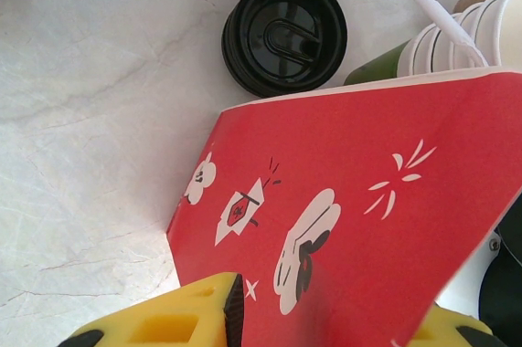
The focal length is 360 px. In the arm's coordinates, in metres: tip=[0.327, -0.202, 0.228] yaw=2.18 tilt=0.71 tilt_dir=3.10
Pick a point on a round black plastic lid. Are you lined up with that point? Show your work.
Round black plastic lid: at (284, 34)
Where the gripper would land if lowered straight down: (152, 222)
Offset right in the image: about 0.090 m
Offset up in the image: about 0.148 m
Image right, in the arm's axes = (cos(yaw), sin(yaw)) = (cos(2.18), sin(2.18)) = (-0.572, 0.820)
Image up, in the arm's axes = (-sin(yaw), cos(yaw)) = (-0.820, -0.572)
Move = offset right * image right + offset up * image up = 0.090 * (-0.572, 0.820) + 0.148 * (-0.820, -0.572) = (-0.173, -0.011) m
Goal = tip + move = (0.327, -0.202) + (-0.173, -0.011) = (0.154, -0.213) m
Length of the move = sqrt((-0.173)^2 + (-0.011)^2) = 0.173 m
Lined up (within 0.02 m)? 0.173 >= 0.02, so no
